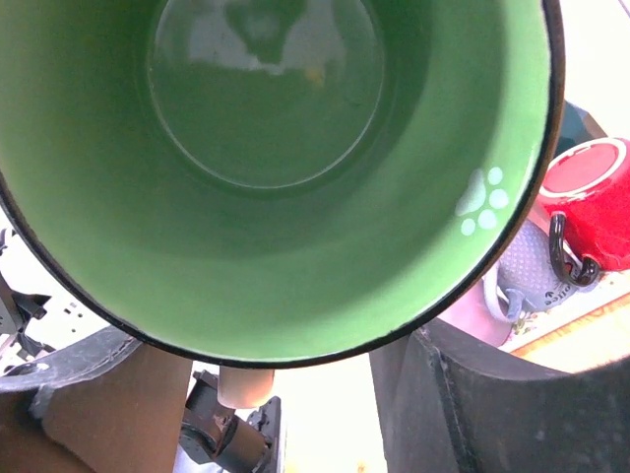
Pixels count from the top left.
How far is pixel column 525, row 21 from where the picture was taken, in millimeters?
Approximately 69 mm.
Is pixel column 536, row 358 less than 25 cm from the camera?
no
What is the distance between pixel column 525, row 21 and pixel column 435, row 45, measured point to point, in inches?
About 1.1 in apart.
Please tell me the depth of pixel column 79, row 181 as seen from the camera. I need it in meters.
Estimated at 0.089 m.
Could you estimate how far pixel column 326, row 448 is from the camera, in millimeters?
Looks like 497 mm.
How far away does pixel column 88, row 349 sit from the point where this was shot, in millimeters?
I'd estimate 78 mm.
